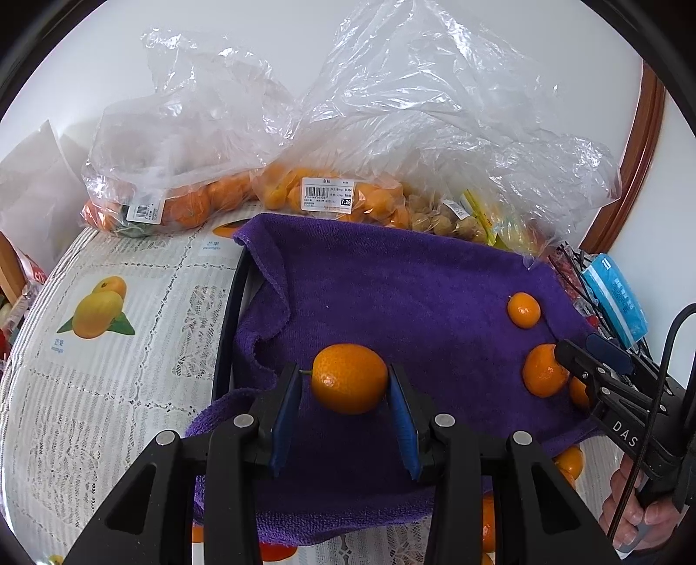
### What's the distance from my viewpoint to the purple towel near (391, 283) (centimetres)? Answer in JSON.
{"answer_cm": 22.5}

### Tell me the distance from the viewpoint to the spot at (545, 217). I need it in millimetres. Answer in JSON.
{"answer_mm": 192}

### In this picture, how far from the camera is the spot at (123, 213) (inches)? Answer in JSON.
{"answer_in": 6.8}

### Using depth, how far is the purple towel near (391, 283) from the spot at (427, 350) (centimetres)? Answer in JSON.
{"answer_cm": 6.9}

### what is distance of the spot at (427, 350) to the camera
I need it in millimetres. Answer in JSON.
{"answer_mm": 184}

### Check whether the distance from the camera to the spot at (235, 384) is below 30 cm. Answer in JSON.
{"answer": true}

